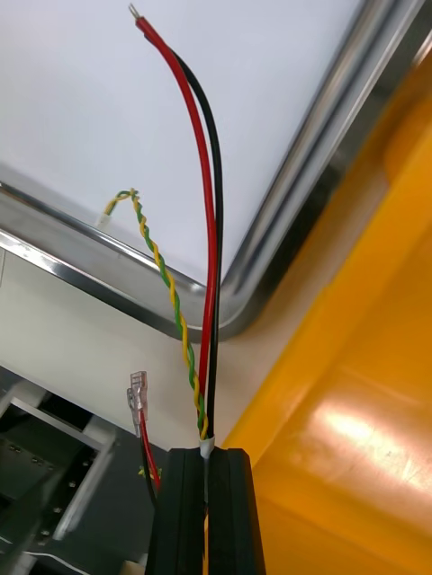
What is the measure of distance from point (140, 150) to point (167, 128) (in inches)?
0.74

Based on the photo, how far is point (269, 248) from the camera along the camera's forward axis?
0.560 ft

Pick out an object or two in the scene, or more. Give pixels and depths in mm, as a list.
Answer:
- counter (80, 333): 249 mm

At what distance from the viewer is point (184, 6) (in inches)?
6.18

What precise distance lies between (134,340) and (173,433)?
0.08 meters

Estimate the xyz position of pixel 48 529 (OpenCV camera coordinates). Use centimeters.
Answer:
(-22.2, 33.7, 48.7)

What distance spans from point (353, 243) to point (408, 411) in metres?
0.11

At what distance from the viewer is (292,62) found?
156mm

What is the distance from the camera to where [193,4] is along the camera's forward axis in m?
0.16

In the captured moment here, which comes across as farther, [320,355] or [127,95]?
[127,95]

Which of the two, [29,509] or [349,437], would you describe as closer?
[349,437]

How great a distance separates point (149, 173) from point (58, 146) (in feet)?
0.18

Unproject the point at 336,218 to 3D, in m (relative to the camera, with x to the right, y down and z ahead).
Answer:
(0.065, -0.035, 0.180)

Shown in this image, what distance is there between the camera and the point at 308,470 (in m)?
0.25

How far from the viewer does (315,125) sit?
160mm

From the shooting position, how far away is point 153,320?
0.622ft

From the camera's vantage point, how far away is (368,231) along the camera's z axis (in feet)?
0.38

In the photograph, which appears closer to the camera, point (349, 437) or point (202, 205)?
point (202, 205)
